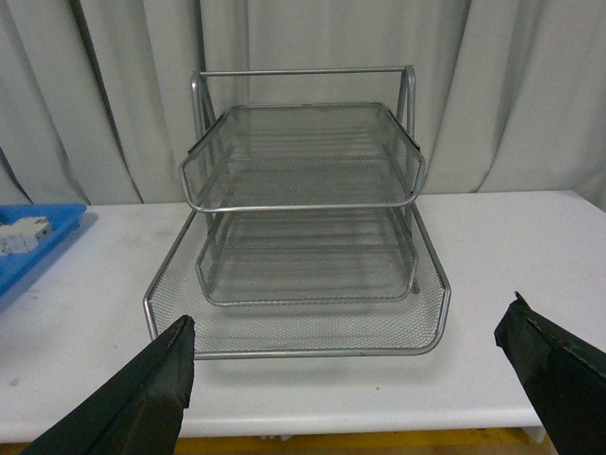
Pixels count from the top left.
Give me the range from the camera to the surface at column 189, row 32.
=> 58.6 cm from the camera.
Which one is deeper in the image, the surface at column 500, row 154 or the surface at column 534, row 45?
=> My answer is the surface at column 500, row 154.
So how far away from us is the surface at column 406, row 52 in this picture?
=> Maybe 59.6 cm.
